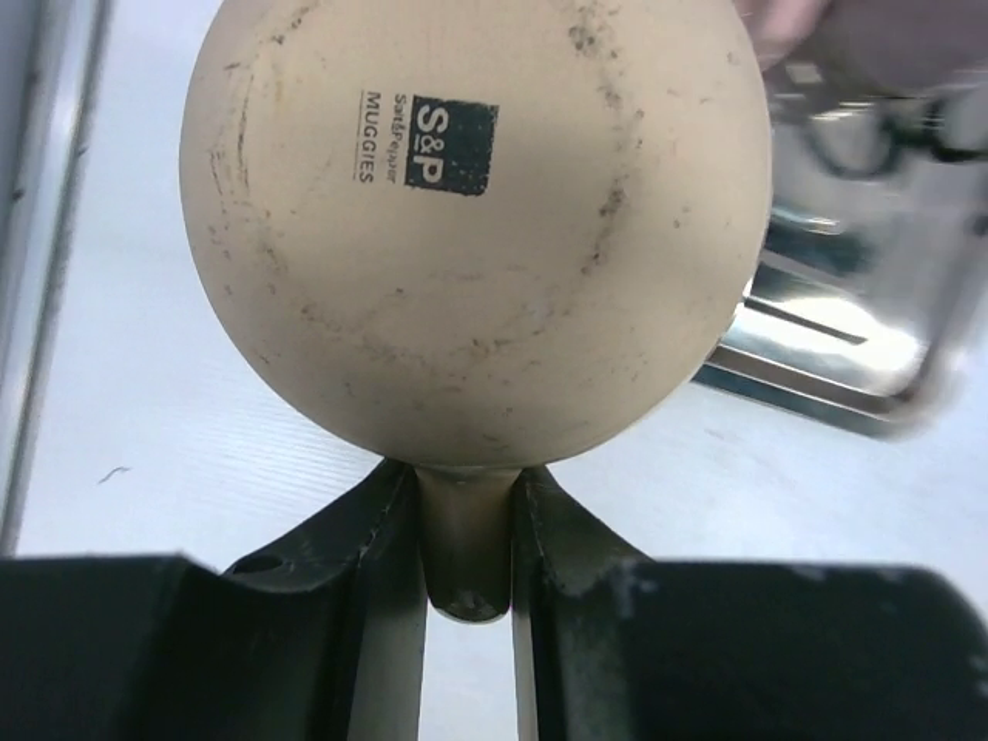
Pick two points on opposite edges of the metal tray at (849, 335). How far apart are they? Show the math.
Actual size ≈ 15.0 cm
Edge pixels: (815, 418), (913, 104)
Size in pixels = √((913 − 815)² + (418 − 104)²) = 329 px
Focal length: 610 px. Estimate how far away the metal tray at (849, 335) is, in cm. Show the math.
Distance from the camera = focal length × actual size ÷ size in pixels = 610 × 15.0 ÷ 329 = 27.8 cm
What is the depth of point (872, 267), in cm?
28.9
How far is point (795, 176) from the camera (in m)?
0.276
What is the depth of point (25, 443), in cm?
25.4
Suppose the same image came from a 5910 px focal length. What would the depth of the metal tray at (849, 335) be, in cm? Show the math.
Distance from the camera = focal length × actual size ÷ size in pixels = 5910 × 15.0 ÷ 329 = 269.5 cm
